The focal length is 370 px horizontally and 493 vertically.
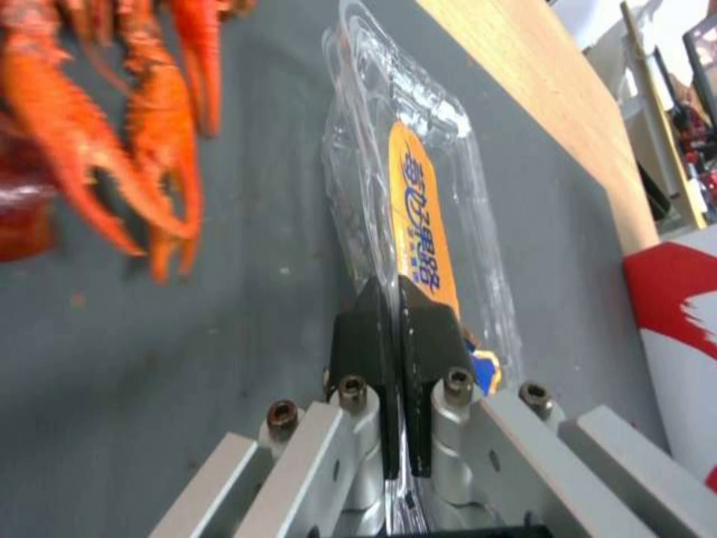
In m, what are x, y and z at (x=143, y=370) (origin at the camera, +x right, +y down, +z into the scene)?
(-0.062, 0.021, 0.104)

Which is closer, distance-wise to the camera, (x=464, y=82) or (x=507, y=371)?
(x=507, y=371)

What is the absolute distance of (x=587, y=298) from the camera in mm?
333

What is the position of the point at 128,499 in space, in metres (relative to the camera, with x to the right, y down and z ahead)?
(-0.060, 0.045, 0.095)

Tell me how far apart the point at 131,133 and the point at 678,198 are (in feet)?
4.832

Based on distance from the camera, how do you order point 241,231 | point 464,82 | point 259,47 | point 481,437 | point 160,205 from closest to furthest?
point 481,437 → point 160,205 → point 241,231 → point 259,47 → point 464,82

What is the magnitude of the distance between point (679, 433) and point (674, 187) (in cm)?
106.5

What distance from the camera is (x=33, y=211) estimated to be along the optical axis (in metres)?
0.082

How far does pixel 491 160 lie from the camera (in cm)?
28.2

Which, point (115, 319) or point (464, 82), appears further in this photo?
point (464, 82)

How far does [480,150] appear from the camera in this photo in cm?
27.3

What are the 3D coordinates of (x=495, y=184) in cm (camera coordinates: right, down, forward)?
(10.4, -4.9, 27.3)

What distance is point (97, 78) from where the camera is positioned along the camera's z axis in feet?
0.366

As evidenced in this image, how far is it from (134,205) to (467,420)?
101 millimetres

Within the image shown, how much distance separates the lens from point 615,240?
44.0cm

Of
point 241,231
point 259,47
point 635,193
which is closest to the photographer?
point 241,231

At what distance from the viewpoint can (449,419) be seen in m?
0.093

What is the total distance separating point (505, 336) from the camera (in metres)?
0.231

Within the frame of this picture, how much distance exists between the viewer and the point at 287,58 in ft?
0.561

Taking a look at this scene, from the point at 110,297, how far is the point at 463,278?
186mm

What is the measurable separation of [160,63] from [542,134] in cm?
36.5

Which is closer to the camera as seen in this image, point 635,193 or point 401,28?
point 401,28

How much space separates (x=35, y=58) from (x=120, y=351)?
0.061 meters
